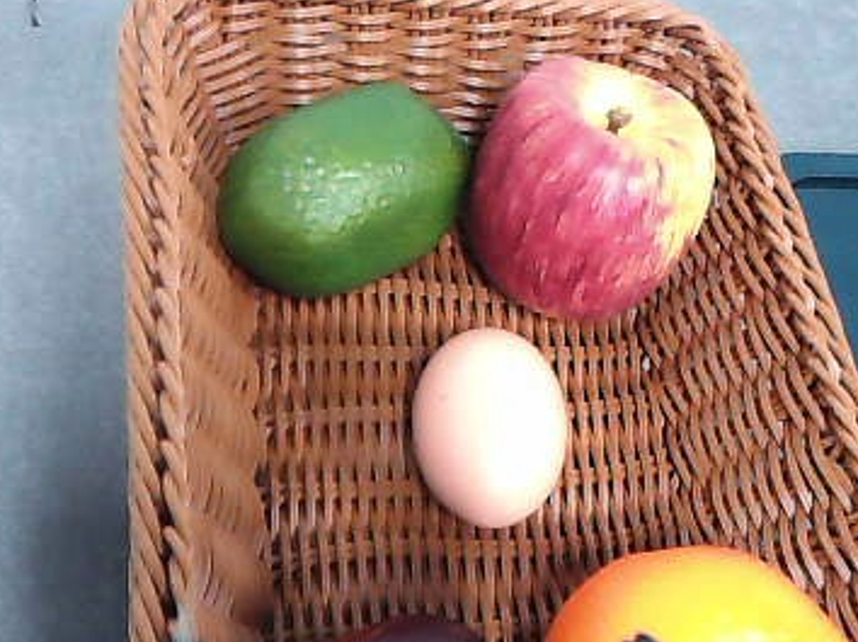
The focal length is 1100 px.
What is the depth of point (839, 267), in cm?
41.1
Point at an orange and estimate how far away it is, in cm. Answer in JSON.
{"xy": [716, 604], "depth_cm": 25.7}
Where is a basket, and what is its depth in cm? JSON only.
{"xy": [284, 517], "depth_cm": 31.1}
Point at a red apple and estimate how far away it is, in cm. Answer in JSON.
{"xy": [592, 190], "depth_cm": 30.5}
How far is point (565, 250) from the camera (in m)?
0.317
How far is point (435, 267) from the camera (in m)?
0.363
